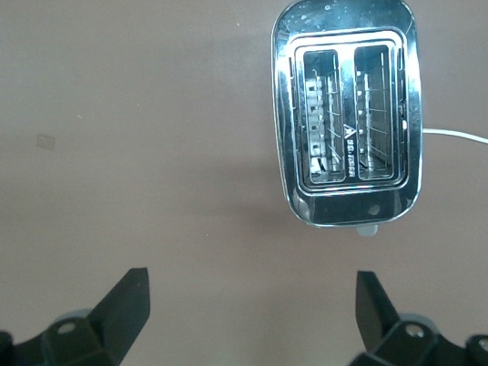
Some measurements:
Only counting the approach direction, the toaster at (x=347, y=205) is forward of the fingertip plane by 221 millimeters.
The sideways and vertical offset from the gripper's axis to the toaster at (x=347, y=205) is 88 millimeters to the right and 26 millimeters down.
